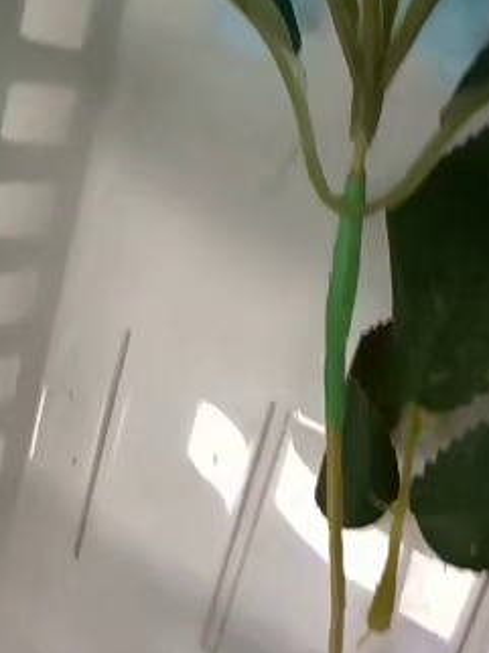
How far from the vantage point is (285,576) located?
0.207 meters

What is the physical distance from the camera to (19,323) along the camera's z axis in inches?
8.76

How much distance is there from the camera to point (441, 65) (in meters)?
0.158

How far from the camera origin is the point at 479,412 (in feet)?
0.536

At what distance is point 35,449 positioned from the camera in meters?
0.245

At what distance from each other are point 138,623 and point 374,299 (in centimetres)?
12.2

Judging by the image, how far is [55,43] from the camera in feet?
0.628

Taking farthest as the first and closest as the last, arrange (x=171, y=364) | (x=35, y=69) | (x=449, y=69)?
(x=171, y=364) → (x=35, y=69) → (x=449, y=69)

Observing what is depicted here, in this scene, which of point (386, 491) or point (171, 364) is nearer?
point (386, 491)

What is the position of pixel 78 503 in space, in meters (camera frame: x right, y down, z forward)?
(-0.049, 0.052, 0.240)

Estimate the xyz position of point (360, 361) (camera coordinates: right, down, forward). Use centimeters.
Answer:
(2.4, 0.7, 17.1)

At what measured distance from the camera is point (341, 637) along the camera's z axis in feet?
0.660

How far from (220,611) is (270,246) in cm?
10.0

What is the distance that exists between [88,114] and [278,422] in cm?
9.5

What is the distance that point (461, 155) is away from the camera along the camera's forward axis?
0.157m

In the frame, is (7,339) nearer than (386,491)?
No

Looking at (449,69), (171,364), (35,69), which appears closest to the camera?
(449,69)

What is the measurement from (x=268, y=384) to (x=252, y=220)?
0.134ft

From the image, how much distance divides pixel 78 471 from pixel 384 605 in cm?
9.6

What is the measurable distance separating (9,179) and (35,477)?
9.6cm

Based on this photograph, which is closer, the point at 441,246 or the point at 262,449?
the point at 441,246

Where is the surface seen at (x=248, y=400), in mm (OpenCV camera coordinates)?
(1, 18, 204)

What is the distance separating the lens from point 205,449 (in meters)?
0.214
